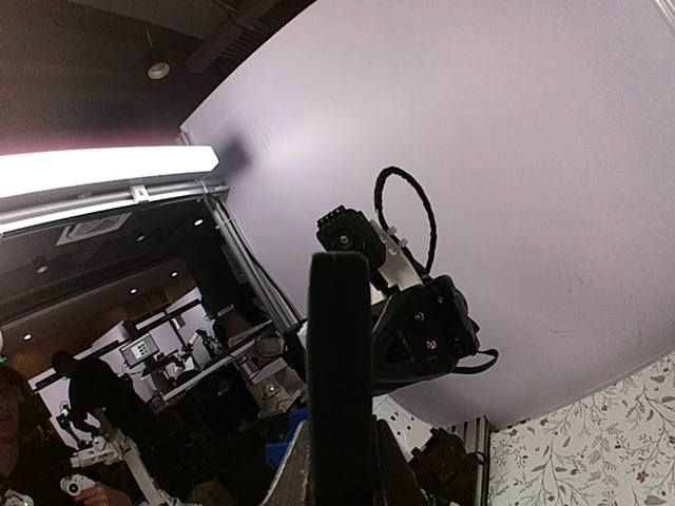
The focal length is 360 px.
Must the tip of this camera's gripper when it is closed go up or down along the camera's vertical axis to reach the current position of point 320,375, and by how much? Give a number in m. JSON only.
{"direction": "up", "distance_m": 0.030}

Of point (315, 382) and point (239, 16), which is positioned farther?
point (239, 16)

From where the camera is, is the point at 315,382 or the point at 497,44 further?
the point at 497,44

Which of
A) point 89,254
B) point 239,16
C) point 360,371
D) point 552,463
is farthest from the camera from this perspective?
point 89,254

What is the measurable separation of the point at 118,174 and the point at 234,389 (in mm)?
3724

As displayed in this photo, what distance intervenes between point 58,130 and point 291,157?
2390 mm

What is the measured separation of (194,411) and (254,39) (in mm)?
3527

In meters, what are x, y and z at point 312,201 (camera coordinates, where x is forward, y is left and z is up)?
(0.712, 0.052, 0.098)

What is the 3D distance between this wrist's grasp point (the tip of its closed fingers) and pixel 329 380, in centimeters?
4.4

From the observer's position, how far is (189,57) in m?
2.332

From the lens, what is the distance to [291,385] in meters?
1.383

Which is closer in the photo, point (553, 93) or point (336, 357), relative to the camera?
point (336, 357)

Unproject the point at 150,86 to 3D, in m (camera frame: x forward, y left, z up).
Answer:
(2.315, 1.455, 1.264)

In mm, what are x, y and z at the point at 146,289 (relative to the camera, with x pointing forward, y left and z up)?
(4820, 2875, -573)

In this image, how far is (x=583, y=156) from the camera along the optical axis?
514mm

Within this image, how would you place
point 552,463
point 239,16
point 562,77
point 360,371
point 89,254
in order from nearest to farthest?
point 360,371 < point 552,463 < point 562,77 < point 239,16 < point 89,254

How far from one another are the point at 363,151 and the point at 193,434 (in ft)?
10.839

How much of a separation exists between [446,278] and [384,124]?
452 mm

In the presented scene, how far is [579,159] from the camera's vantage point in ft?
1.702

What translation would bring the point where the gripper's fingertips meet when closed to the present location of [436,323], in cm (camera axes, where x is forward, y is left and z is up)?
(14.0, -6.4, 0.4)

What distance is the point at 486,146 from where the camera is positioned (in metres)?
0.574

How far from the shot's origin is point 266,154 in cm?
72.3

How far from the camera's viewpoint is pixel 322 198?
27.69 inches

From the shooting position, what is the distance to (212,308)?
2.857 feet

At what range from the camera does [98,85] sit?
193.0 centimetres

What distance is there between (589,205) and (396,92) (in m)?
0.405

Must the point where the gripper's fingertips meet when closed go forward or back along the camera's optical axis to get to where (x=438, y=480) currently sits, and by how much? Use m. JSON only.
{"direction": "forward", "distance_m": 0.362}
